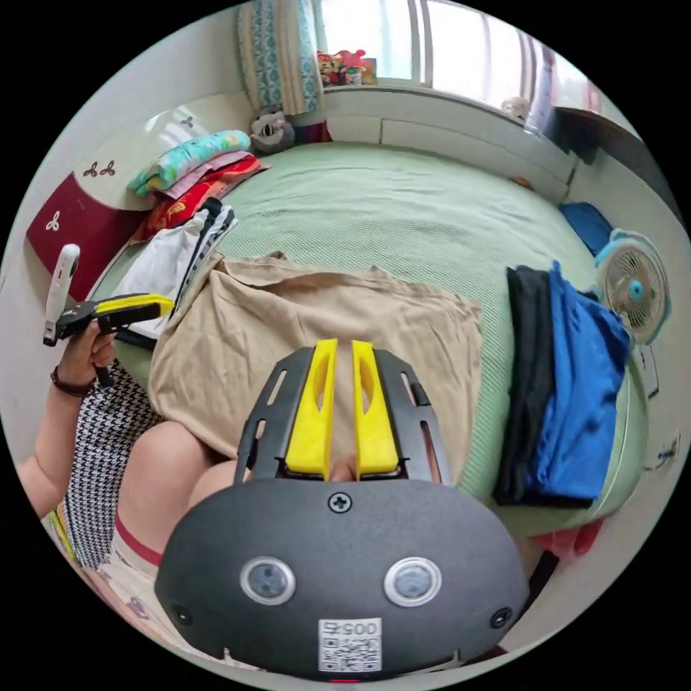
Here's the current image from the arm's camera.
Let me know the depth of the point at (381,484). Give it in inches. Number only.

1.9

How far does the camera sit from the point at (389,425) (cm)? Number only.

7.2

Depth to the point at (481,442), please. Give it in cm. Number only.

19.1

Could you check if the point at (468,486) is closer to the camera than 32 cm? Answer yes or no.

yes

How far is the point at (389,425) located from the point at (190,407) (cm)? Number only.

29.9

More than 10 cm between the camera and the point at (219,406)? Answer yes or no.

yes

